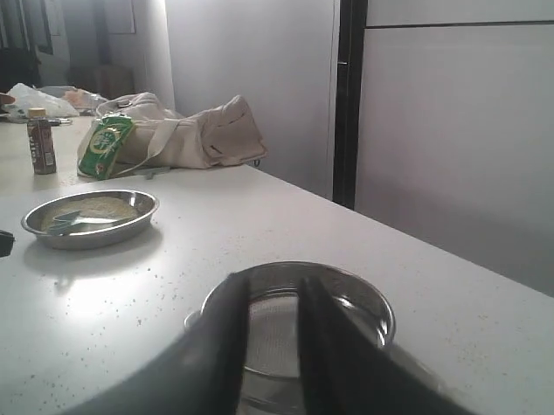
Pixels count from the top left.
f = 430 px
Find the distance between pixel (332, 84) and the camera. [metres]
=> 1.45
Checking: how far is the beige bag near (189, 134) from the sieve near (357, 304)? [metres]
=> 0.83
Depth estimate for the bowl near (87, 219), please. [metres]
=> 0.83
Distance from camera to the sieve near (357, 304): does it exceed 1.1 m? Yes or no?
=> no
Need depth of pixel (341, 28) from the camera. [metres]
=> 1.37
